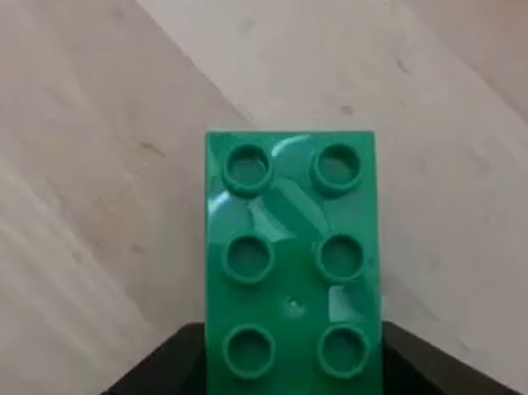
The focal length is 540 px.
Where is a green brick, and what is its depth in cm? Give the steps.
Position in the image: (291, 196)
Opposite edges: (206, 309), (379, 307)
Span in the image = √((379 - 206)² + (309 - 307)²) = 173 px
Physical span ≈ 3.0 cm
Depth = focal length · physical span / span in the image = 540 · 3.0 / 173 = 9.4 cm
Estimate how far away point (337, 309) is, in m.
0.093
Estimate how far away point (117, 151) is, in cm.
12.5
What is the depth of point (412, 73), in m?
0.122
